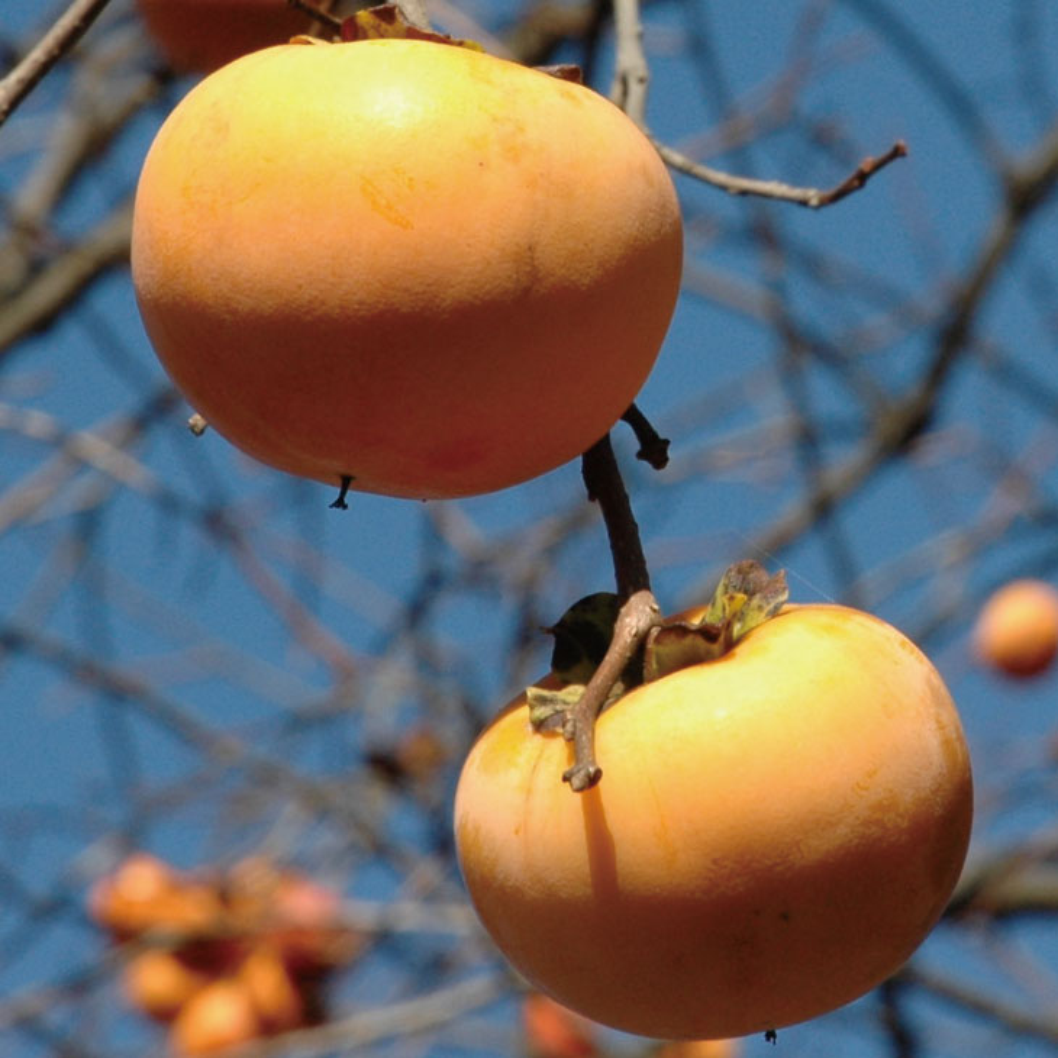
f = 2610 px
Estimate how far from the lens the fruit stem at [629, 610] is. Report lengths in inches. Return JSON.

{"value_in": 15}

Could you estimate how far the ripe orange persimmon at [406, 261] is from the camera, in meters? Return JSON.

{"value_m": 0.36}

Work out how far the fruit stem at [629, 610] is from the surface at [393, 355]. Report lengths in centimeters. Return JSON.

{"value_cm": 5}

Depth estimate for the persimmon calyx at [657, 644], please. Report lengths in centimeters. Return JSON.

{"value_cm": 38}

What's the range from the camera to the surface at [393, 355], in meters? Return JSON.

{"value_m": 0.36}

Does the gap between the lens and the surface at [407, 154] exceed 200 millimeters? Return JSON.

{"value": true}

